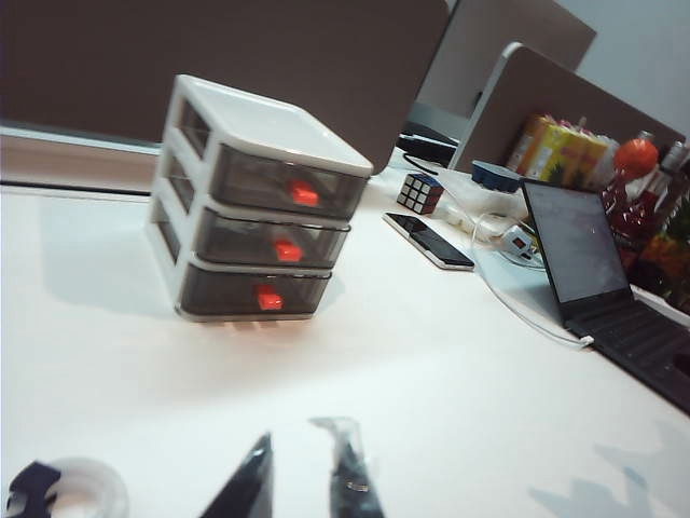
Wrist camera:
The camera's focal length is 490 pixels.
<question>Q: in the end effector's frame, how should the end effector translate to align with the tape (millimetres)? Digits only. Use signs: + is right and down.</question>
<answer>-138, 143</answer>
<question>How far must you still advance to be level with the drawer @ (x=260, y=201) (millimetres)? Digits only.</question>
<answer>293</answer>
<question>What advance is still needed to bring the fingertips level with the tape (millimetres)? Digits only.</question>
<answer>94</answer>
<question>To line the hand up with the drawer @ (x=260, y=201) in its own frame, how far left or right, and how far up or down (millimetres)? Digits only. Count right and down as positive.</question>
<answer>-67, 66</answer>
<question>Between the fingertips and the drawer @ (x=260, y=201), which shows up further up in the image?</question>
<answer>the drawer @ (x=260, y=201)</answer>
